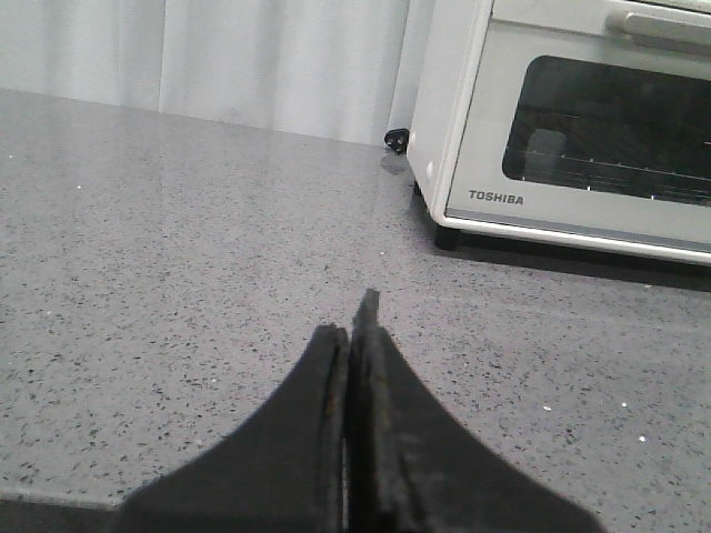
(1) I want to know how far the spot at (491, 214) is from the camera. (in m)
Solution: Around 0.405 meters.
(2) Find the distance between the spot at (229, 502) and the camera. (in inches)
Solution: Around 2.2 inches.
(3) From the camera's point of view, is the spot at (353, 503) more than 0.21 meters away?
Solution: No.
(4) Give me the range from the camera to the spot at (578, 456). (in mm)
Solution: Around 236 millimeters.
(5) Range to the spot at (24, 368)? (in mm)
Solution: Around 236 millimeters.
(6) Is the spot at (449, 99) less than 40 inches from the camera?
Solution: Yes.
